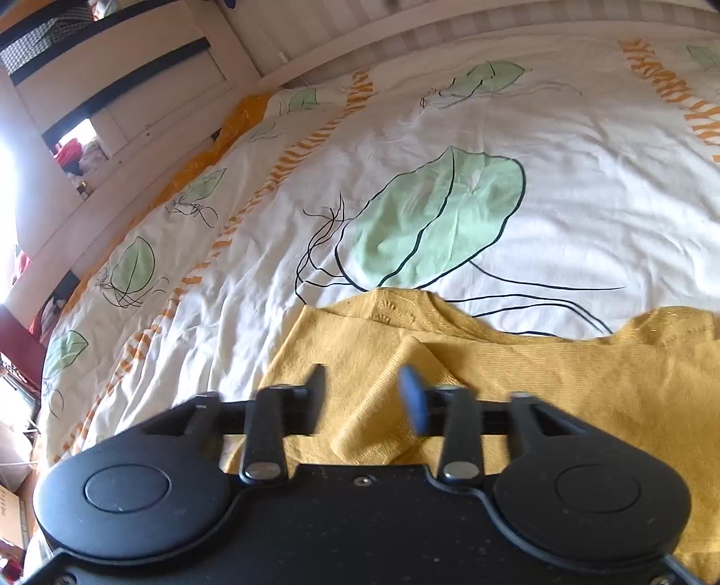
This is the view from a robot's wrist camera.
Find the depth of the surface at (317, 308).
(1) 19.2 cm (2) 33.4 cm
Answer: (2)
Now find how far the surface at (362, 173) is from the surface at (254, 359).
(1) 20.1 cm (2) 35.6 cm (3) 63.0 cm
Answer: (2)
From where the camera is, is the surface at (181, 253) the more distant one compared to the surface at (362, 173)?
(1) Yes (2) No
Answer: (1)
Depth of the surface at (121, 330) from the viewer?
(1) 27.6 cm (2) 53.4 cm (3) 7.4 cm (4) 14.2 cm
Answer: (2)
